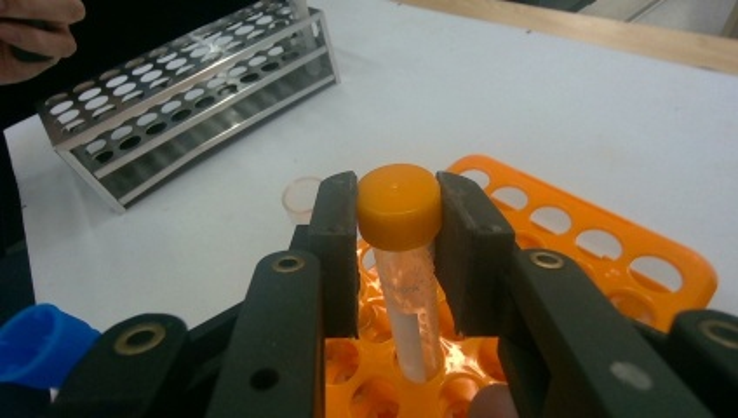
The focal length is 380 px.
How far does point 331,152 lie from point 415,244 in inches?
9.47

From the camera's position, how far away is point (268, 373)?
0.05 meters

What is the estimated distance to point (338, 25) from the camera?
0.50 m

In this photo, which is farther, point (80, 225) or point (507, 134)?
point (80, 225)

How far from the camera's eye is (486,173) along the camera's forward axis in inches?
8.06

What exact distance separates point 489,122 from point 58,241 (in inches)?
14.48

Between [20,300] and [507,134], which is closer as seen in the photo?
[507,134]

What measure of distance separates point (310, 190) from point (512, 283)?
0.196ft

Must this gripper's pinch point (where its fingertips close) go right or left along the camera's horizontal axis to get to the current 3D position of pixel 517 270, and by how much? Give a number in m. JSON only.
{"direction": "right", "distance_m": 0.020}

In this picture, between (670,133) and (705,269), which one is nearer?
(705,269)

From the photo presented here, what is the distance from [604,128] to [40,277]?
438mm

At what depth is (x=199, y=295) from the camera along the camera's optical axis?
0.805 ft

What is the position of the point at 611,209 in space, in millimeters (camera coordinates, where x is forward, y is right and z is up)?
(230, 149, -1)

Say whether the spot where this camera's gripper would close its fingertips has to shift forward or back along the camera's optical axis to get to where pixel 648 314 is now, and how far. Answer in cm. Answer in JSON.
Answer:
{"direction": "forward", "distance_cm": 2.8}

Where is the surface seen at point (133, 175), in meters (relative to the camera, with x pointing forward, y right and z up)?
(0.314, -0.196, 0.028)

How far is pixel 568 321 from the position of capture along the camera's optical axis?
5.9 cm

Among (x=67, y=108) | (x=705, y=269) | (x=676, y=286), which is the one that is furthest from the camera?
(x=67, y=108)

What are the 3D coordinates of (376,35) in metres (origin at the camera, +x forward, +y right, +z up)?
(0.460, 0.010, 0.211)

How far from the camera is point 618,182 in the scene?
0.24m

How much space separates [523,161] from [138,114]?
0.31 metres

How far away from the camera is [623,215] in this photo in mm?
226

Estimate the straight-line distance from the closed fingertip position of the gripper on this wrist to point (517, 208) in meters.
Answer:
0.11

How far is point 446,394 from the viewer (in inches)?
5.32

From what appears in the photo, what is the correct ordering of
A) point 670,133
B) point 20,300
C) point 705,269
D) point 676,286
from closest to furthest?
point 705,269 < point 676,286 < point 670,133 < point 20,300

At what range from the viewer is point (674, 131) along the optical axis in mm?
264

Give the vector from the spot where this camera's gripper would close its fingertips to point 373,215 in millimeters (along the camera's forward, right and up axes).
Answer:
(-22, -8, 5)
